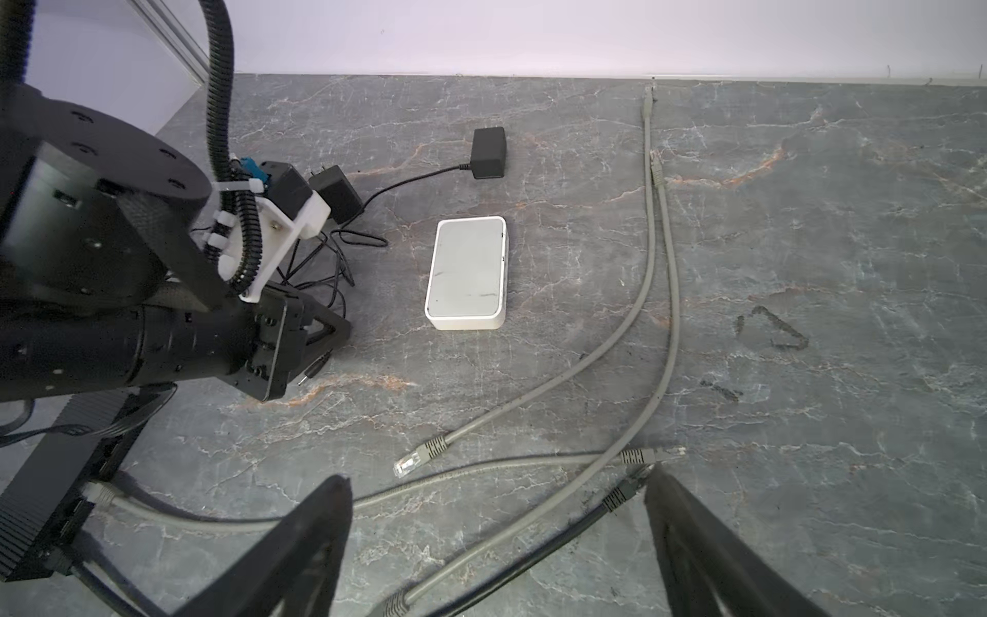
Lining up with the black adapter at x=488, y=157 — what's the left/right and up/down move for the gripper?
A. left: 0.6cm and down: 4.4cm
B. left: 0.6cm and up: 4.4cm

B.

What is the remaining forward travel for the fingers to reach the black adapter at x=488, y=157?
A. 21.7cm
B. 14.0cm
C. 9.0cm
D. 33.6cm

D.

